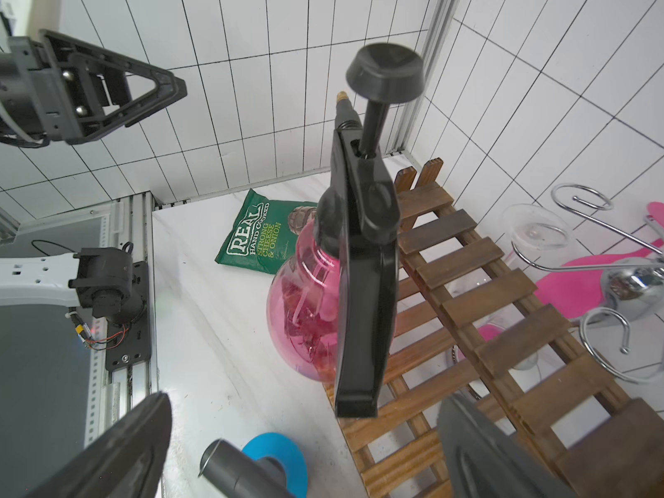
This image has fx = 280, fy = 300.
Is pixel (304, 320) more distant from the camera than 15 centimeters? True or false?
True
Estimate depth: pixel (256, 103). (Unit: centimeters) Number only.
62.7
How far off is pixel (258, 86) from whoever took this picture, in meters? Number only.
0.601
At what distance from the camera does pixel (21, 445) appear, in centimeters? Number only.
37.6
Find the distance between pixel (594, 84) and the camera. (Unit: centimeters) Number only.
47.4
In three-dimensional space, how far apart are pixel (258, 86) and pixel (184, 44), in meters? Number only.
0.157
